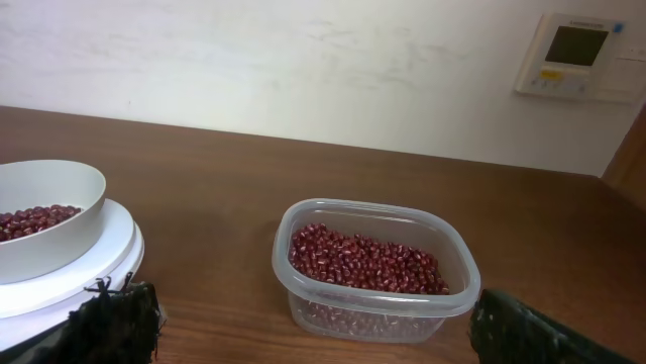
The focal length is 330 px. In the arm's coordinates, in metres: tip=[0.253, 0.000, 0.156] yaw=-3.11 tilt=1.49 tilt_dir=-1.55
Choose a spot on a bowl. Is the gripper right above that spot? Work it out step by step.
Bowl: at (346, 312)
Where the gripper would land: below the picture
Error right in the picture: about 0.032 m
Error up in the picture: about 0.098 m
Picture right, in the arm's axes = (cos(yaw), sin(yaw)) = (cos(-3.11), sin(-3.11)) = (-1.000, -0.032)
Picture up, in the arm's axes = (-sin(yaw), cos(yaw)) = (0.032, -1.000)
Move = error right * picture right + error up * picture up = 0.032 * (-1.000, -0.032) + 0.098 * (0.032, -1.000) = (-0.029, -0.099) m
New position = tip + move = (0.253, 0.000) + (-0.029, -0.099) = (0.224, -0.099) m
Distance to move = sqrt((-0.029)^2 + (-0.099)^2) = 0.103 m
Lined up (within 0.02 m)? 0.103 >= 0.02, so no
